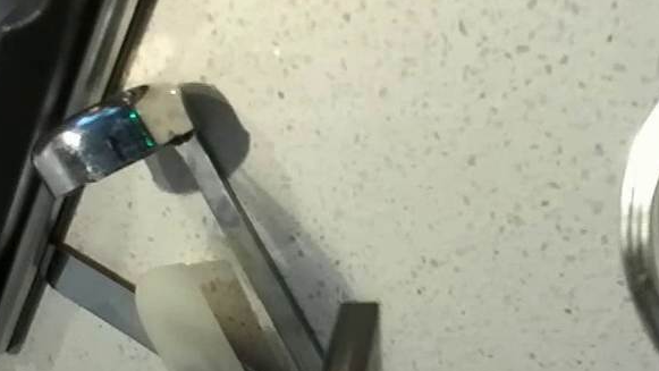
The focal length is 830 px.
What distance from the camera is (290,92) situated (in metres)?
0.295

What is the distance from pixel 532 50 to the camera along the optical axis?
23.6cm

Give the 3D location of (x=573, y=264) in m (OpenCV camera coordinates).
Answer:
(0.076, 0.025, 0.253)

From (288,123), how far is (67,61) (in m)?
0.082

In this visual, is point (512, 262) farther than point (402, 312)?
No

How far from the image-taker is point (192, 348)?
34.7 centimetres

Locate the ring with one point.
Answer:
[643, 173]

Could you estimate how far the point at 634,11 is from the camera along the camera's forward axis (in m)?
0.216

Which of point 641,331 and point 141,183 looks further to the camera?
point 141,183

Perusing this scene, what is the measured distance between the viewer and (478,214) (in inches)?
10.52

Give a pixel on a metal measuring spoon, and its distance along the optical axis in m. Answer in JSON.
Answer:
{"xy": [103, 146], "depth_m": 0.291}

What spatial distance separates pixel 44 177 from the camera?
29.9 centimetres

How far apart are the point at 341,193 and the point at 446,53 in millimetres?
69

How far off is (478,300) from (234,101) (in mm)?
114

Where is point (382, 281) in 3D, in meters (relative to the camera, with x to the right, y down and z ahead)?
(0.020, 0.035, 0.302)

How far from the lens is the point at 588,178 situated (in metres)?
0.240

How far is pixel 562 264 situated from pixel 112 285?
8.57 inches

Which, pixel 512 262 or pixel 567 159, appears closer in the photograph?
pixel 567 159

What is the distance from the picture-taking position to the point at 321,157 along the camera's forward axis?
0.297 metres
